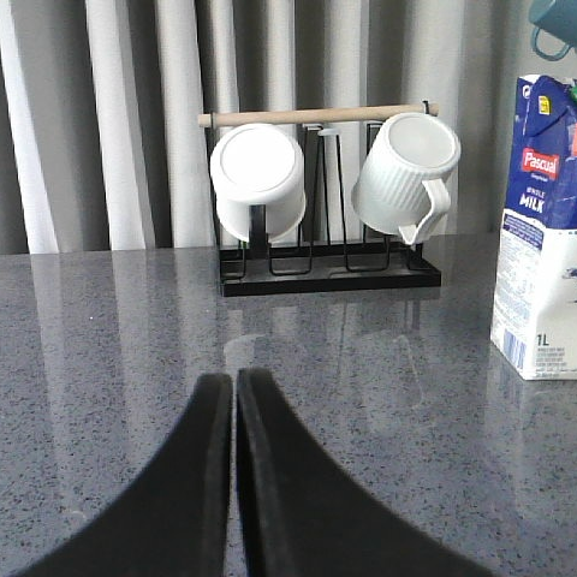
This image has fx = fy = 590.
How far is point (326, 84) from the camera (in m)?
0.751
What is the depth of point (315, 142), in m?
0.718
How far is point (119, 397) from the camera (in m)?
0.409
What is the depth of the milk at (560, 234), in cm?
39.3
